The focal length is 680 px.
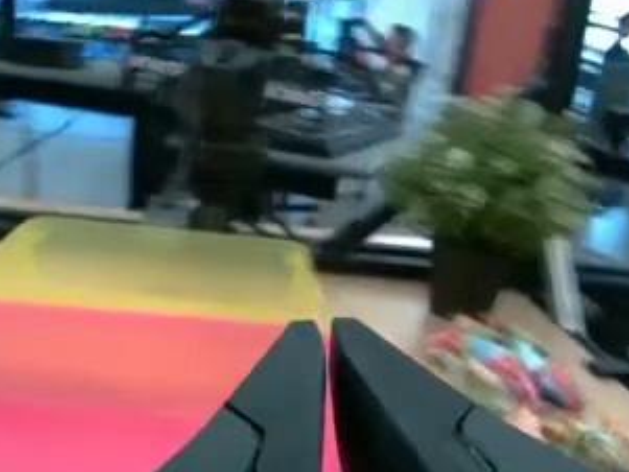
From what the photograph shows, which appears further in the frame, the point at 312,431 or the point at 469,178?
the point at 469,178

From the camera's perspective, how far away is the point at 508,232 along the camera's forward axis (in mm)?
641

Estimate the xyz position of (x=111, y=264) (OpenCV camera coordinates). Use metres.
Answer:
(-0.190, 0.026, 0.619)

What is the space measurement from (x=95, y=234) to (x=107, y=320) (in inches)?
8.68

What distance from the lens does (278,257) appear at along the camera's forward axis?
642 millimetres

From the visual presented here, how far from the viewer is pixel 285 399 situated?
76 millimetres

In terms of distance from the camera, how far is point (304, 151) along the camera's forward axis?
3.715ft

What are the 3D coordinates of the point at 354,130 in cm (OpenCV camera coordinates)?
(7.1, -19.8, 127.5)

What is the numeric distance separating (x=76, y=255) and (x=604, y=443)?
0.454m

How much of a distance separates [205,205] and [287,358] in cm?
68.0

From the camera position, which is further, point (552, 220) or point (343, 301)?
point (343, 301)

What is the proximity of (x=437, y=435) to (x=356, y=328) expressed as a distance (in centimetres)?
3.5

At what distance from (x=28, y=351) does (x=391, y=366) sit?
404 millimetres

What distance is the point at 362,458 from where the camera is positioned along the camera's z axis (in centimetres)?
8.3

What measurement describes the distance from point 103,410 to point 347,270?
0.406 m

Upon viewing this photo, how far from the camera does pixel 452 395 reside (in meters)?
0.079

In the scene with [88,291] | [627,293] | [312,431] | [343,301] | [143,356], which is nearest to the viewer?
[312,431]

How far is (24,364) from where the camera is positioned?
0.435 m

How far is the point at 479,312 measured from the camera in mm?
701

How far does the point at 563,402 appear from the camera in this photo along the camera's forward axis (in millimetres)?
549

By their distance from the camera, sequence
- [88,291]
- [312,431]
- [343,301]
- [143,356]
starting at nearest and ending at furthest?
[312,431] < [143,356] < [88,291] < [343,301]

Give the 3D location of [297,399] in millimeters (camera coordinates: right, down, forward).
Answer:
(-2, 18, 76)

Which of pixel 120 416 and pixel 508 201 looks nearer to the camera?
pixel 120 416
